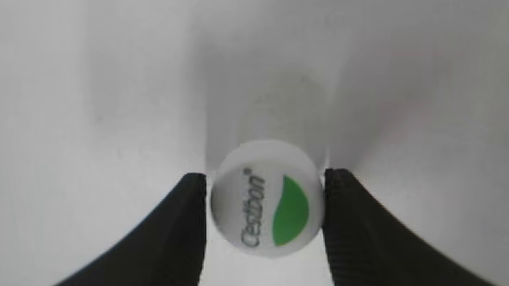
gap fingertips the small white green-leafed cap: 1.3 cm.
